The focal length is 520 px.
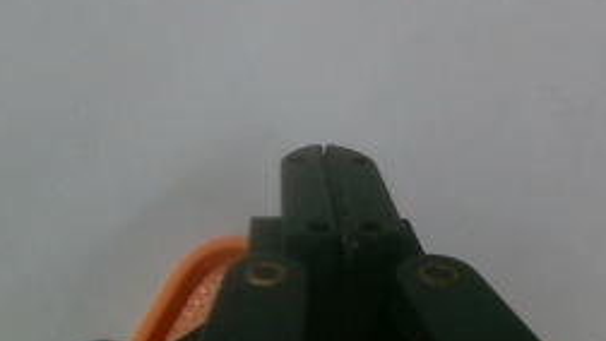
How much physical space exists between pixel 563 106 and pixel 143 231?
115 mm

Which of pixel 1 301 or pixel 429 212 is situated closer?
pixel 1 301

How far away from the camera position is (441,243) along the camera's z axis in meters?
0.125

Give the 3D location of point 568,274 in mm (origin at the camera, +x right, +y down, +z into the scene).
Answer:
(63, 25, 127)

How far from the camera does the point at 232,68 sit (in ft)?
0.443

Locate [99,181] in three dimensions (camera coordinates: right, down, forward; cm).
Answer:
(-4.7, 0.2, 11.9)

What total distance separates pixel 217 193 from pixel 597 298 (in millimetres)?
92

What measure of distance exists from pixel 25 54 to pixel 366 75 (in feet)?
0.290

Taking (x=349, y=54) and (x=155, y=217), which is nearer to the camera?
(x=155, y=217)

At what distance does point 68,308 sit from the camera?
0.353 feet

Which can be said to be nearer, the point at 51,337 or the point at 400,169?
the point at 51,337

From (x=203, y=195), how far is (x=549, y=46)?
10.7 centimetres

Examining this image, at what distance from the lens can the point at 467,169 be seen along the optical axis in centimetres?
13.4

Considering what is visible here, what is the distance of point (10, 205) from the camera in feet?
0.373

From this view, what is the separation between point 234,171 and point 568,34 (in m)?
0.106

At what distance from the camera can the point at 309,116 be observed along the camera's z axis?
133 mm

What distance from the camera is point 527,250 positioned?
12.8 centimetres

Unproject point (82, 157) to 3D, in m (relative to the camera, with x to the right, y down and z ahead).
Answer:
(-0.052, -0.003, 0.120)

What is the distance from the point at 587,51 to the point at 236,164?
10.7 centimetres

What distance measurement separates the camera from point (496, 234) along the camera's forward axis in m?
0.128

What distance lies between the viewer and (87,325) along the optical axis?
107 millimetres
